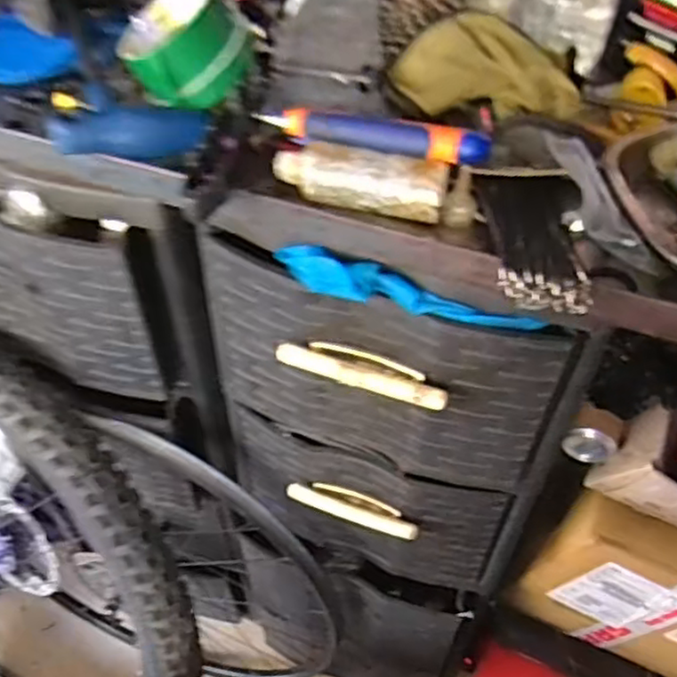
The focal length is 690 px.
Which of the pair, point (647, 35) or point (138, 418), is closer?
point (647, 35)

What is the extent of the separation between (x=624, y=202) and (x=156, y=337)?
411 mm

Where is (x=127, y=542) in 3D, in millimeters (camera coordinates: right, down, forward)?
(-211, 207, 660)

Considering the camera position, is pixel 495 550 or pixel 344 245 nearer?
pixel 344 245

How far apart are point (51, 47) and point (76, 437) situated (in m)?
0.336

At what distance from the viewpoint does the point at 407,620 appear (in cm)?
78.3

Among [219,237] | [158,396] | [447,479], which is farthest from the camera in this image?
[158,396]

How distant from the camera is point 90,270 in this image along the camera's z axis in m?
0.612

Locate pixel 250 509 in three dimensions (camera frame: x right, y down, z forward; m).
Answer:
(-0.096, 0.191, 0.725)

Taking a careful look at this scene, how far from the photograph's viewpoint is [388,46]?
61.7cm

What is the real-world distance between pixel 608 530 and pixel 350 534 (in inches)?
11.32

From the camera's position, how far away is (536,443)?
57.9 cm

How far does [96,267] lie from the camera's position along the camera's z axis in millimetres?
609

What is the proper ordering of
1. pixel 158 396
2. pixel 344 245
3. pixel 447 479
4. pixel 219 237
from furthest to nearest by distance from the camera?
1. pixel 158 396
2. pixel 447 479
3. pixel 219 237
4. pixel 344 245

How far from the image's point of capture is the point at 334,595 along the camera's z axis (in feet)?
2.577

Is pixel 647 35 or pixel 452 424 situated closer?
pixel 452 424

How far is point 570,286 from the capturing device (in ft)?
1.379

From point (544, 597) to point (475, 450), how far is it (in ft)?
1.110

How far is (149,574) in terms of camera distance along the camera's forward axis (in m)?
0.669

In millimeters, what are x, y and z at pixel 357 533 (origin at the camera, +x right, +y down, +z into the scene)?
(22, 233, 775)

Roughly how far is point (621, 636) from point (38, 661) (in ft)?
3.016

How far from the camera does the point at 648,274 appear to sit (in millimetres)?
475

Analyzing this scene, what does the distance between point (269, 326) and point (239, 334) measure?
4.2 centimetres
